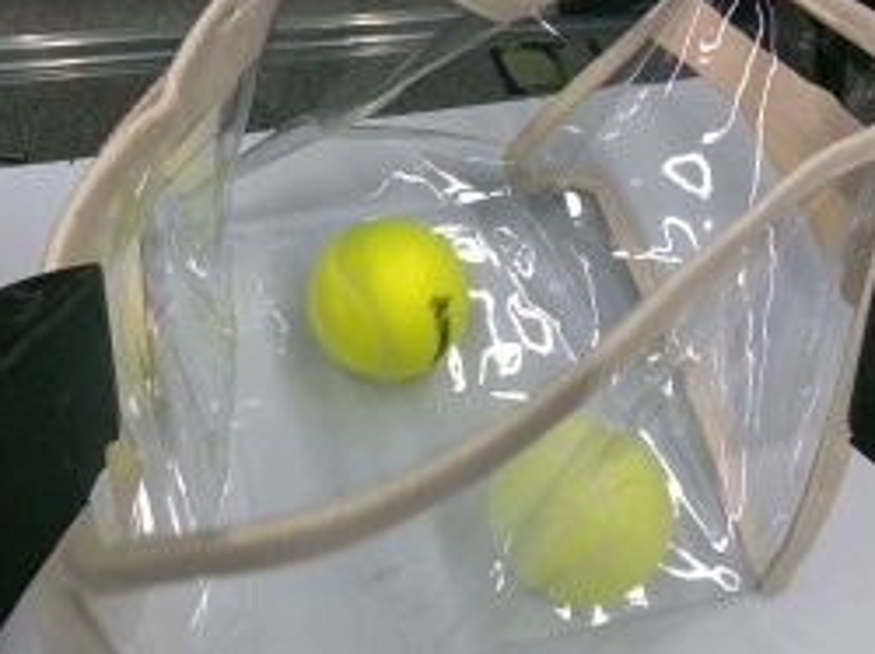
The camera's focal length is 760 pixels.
Quick check: the tennis ball seen at <386, 288> wider than 11 cm?
No
